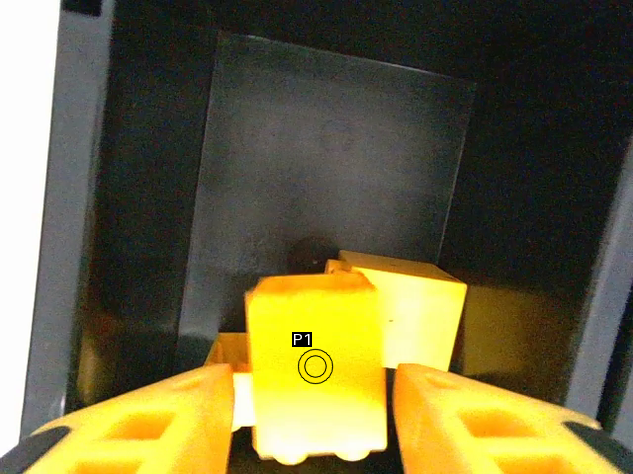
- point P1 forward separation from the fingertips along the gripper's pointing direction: 0.5 cm
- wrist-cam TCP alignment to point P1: right: 0.0 cm, then up: 0.1 cm
